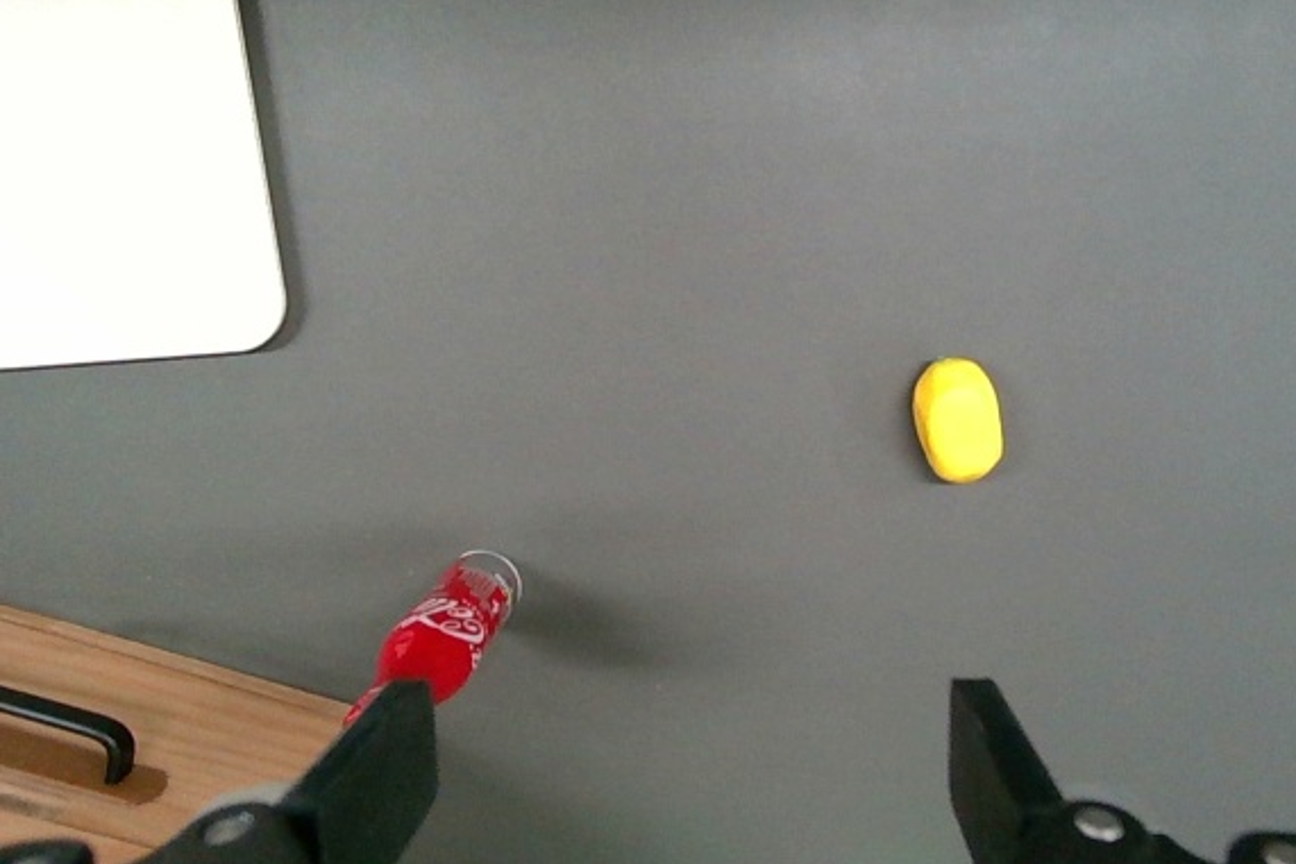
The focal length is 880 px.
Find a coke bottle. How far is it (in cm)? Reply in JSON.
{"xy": [441, 638], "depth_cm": 50.1}
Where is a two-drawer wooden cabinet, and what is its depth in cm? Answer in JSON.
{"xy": [139, 724], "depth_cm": 53.9}
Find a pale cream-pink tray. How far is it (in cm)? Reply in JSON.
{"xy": [123, 137], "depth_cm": 55.1}
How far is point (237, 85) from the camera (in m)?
0.546
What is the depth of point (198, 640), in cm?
61.7
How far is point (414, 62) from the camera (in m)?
0.545
